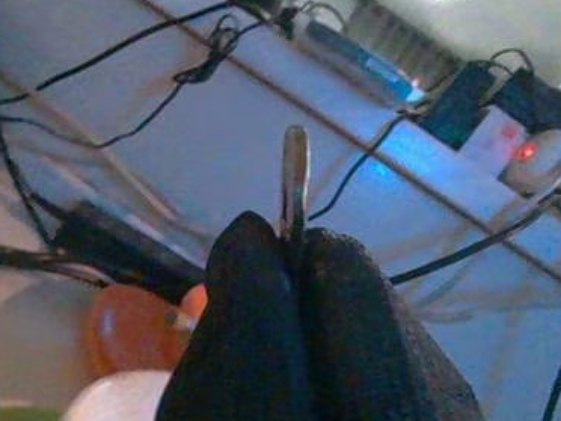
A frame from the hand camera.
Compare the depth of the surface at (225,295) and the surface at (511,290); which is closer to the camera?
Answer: The surface at (225,295).
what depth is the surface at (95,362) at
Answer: 33.7 cm.
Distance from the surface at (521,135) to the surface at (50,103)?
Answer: 41.9 cm.
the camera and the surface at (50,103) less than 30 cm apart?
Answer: No.
